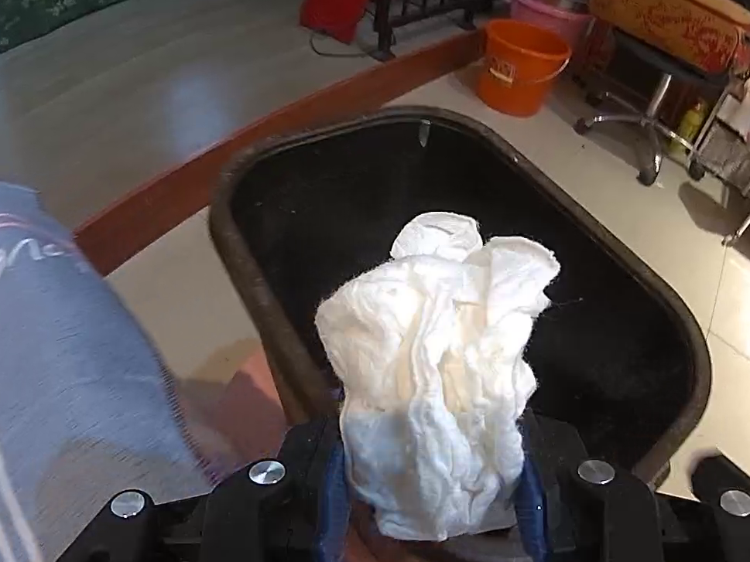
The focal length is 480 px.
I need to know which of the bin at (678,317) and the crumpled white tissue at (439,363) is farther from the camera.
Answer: the bin
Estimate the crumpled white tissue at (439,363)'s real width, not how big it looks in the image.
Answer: 1.7 in
